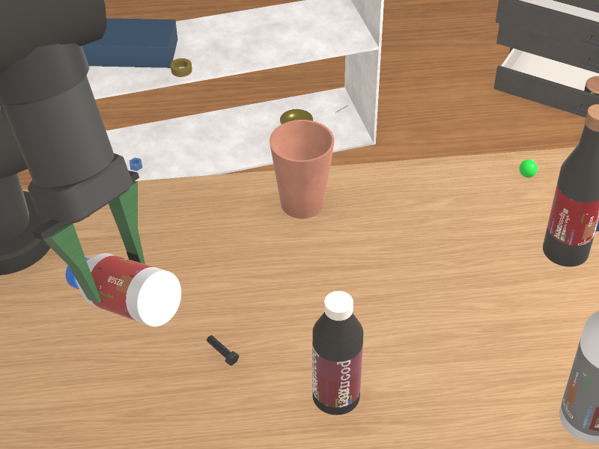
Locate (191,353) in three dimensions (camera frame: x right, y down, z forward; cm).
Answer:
(-13.0, 15.5, 122.1)

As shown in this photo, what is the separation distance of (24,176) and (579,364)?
6.441 feet

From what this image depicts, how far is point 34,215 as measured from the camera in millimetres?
1341

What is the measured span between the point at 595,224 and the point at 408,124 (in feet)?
5.273

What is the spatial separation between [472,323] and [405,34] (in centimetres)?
205.1

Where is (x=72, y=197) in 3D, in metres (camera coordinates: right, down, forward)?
(-0.183, -0.022, 0.818)

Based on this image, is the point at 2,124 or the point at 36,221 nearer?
the point at 2,124

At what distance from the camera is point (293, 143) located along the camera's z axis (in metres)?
1.370

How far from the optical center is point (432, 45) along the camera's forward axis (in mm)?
3124

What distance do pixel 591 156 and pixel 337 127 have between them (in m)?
1.666

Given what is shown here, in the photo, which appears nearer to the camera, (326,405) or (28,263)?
(326,405)

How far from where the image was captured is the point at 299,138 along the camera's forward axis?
1.367 m

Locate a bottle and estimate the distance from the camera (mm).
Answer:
(132,289), 856 mm

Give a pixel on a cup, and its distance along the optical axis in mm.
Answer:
[302, 175], 1313 mm

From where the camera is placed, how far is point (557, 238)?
1.292 metres

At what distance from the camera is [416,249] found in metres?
1.340

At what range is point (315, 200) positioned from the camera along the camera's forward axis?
1361 mm

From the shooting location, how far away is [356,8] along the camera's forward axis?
268.6 cm
